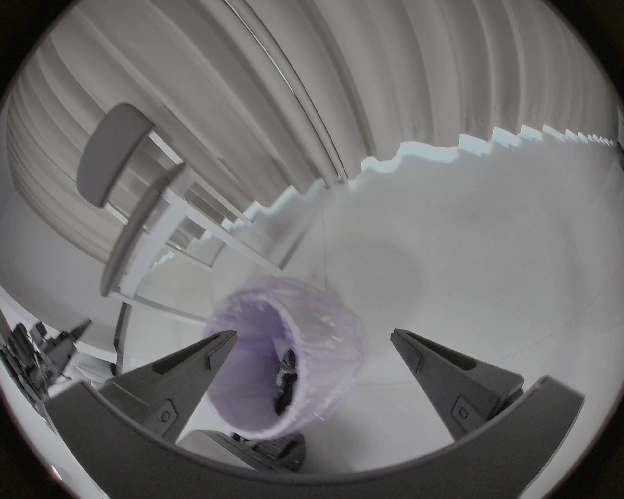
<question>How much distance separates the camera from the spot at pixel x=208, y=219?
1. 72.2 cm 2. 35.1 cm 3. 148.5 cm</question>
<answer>2. 35.1 cm</answer>
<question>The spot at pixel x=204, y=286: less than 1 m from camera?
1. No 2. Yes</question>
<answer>2. Yes</answer>
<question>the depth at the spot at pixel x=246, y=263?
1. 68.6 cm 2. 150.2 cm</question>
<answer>1. 68.6 cm</answer>
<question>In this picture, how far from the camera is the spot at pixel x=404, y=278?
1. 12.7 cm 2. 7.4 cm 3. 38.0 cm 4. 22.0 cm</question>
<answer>3. 38.0 cm</answer>
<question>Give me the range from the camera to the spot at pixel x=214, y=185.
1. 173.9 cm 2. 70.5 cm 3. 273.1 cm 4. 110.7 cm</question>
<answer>2. 70.5 cm</answer>
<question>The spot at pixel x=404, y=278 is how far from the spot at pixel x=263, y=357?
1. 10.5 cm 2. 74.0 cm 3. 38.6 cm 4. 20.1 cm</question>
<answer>3. 38.6 cm</answer>
